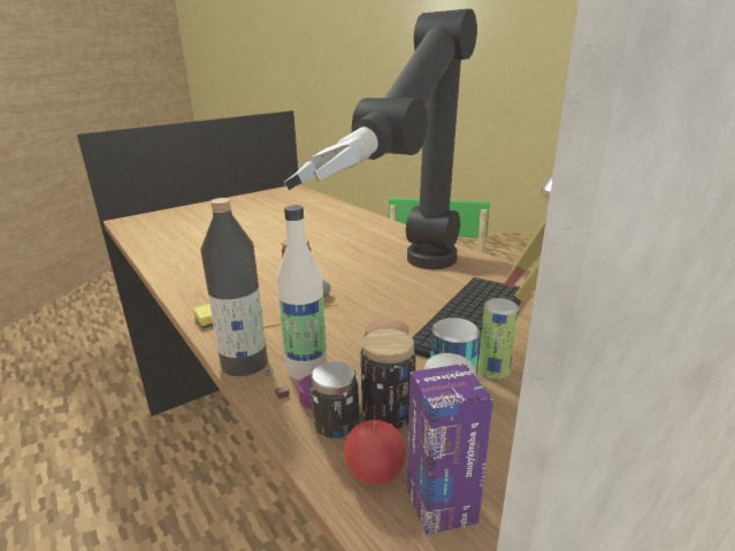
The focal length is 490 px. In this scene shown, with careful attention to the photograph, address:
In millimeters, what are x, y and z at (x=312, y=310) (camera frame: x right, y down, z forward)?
(-91, 57, 797)

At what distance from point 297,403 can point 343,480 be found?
17.9cm

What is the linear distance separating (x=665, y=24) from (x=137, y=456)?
7.048 feet

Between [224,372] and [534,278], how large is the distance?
0.615 meters

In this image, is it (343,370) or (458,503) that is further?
(343,370)

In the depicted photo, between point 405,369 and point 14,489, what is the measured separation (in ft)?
6.072

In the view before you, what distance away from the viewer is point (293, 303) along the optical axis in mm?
785

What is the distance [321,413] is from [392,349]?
0.457 ft

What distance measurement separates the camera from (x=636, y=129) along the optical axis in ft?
0.646

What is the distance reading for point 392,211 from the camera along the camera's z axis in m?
2.134

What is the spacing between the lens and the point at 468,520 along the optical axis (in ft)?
1.899

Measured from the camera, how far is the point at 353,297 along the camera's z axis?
3.740ft

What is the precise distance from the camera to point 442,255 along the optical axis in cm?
127.1

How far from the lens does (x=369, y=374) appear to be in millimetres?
698

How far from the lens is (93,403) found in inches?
85.98

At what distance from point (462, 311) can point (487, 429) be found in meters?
0.530

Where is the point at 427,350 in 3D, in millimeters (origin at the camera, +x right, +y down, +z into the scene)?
(109, 139, 907)

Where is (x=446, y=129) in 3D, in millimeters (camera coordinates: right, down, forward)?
(185, -342, 1172)

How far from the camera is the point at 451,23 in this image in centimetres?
107.2
